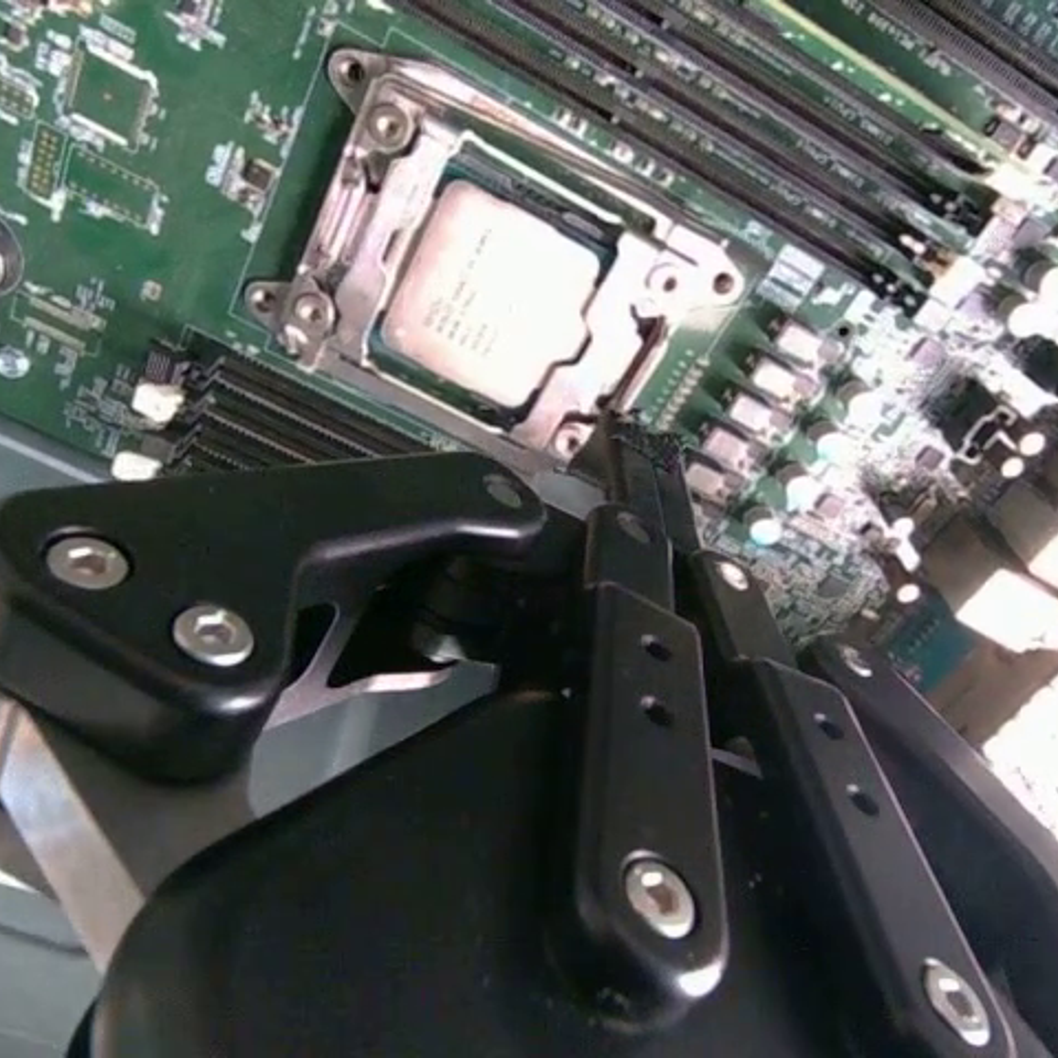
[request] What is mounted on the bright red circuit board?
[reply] The circuit board is green rather than red, and it carries a processor socket, memory slots and many small components.
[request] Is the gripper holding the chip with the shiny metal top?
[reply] No, the chip is seated in its socket and the gripper is not holding it.
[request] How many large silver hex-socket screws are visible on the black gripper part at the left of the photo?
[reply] There are two large silver hex-socket screws on that part.
[request] For a 90 mm opening, is the cpu at (486, 298) narrow enough? (yes/no)
[reply] yes
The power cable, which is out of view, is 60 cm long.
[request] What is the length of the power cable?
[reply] 60 cm
